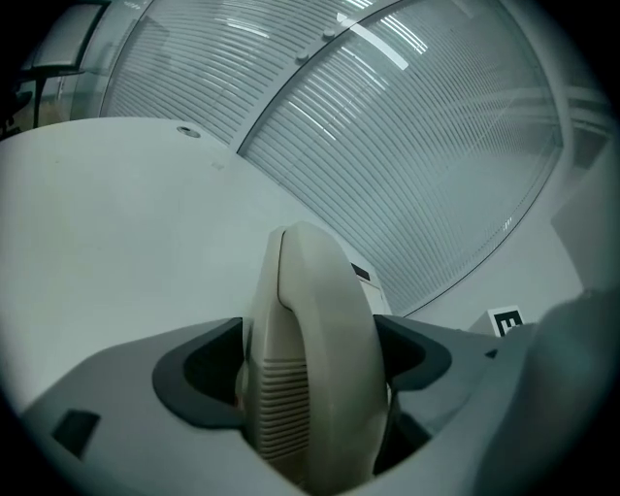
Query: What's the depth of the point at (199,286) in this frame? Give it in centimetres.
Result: 11.0 cm
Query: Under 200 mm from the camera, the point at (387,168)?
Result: no
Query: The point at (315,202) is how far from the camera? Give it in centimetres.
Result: 46.2 cm
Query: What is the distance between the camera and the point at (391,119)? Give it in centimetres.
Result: 31.4 cm
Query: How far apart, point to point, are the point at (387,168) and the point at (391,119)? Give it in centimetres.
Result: 15.1 cm
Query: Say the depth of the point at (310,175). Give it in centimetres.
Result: 42.2 cm
